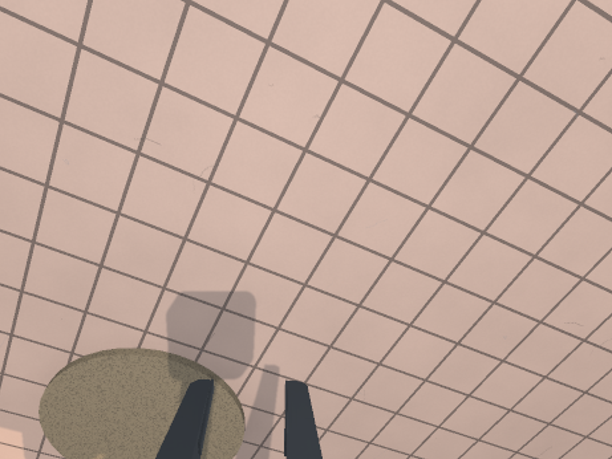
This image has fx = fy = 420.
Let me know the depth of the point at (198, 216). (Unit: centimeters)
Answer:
~15.3 centimeters
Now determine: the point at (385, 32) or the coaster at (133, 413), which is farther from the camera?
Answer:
the coaster at (133, 413)
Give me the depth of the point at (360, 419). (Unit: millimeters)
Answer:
~213 millimeters
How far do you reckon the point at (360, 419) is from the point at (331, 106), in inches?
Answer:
~6.2 inches
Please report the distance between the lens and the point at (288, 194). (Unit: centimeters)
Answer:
~15.0 centimeters
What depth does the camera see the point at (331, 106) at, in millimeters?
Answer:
~136 millimeters
